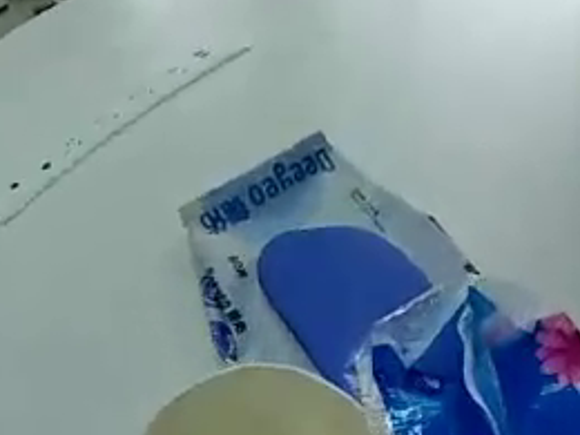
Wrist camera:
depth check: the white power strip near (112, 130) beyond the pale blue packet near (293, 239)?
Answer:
Yes
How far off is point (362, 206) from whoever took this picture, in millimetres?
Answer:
Approx. 269 millimetres
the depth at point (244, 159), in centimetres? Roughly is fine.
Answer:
Approx. 33 centimetres
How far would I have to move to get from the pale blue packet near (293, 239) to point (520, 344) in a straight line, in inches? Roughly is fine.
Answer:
Approx. 5 inches
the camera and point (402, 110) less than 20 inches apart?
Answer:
Yes
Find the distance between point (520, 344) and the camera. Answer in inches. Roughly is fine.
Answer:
Approx. 7 inches
